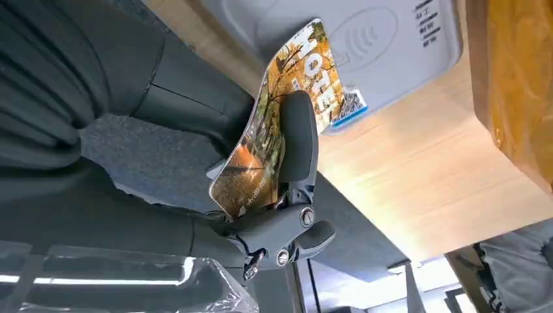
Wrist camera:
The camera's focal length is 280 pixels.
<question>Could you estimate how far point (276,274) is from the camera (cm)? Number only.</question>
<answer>107.1</answer>
